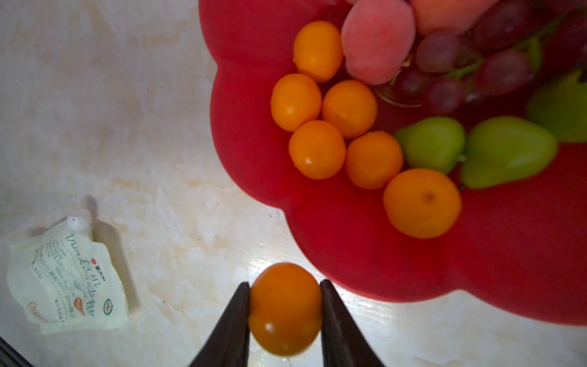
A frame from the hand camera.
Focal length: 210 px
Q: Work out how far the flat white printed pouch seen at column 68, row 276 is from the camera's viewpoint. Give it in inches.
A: Roughly 10.9 inches
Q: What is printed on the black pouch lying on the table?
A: The pouch is white rather than black, and it has small text and little colored pictures printed on it.
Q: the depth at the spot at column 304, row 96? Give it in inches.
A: Roughly 4.7 inches
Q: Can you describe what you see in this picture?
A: Your dark gripper fingers are at an orange fruit beside a red scalloped dish of assorted fruit, with a small printed pouch lying on the pale marbled surface to the left.
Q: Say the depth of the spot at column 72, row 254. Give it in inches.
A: Roughly 10.6 inches
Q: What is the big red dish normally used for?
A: Holding or serving food
